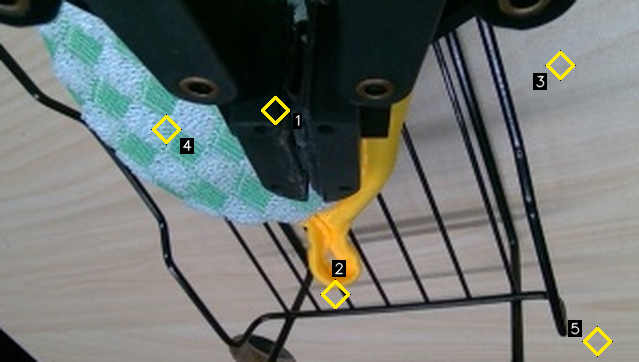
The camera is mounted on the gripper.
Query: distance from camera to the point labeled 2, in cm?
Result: 25.5
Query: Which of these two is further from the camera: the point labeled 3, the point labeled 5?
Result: point labeled 5
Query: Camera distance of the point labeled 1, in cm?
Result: 8.1
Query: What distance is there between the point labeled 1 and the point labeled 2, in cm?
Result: 18.9
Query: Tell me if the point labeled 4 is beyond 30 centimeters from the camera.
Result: no
